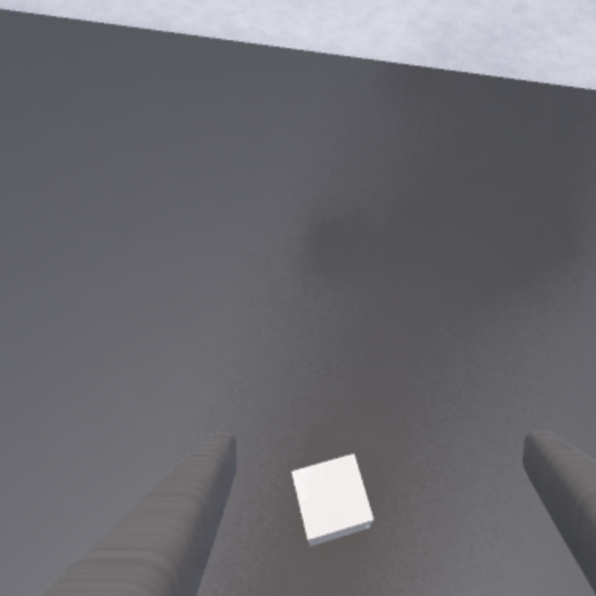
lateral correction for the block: Left.
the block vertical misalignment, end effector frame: Down by 6.2 cm.
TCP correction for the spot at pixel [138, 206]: Left by 13.7 cm; up by 4.7 cm.
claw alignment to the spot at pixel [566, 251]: Right by 12.6 cm; up by 2.2 cm.
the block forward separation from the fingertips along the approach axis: 6.7 cm.
